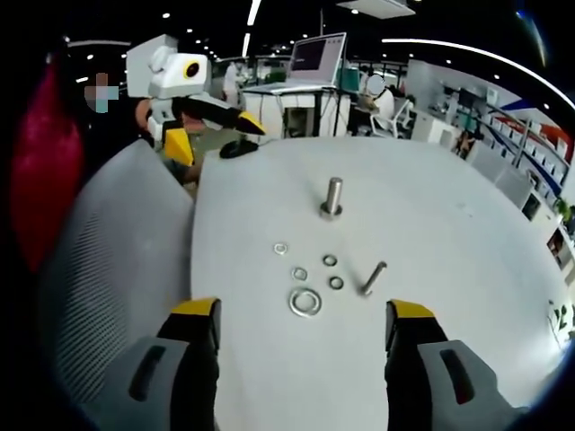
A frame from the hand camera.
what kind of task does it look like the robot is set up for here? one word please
sorting

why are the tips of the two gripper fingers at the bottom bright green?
they aren't green, the gripper fingers at the bottom have yellow on them.

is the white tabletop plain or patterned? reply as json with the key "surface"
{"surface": "plain"}

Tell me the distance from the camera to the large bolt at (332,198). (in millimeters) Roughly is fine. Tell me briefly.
Around 273mm.

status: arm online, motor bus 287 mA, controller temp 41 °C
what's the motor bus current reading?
the motor bus is reading 287 mA.

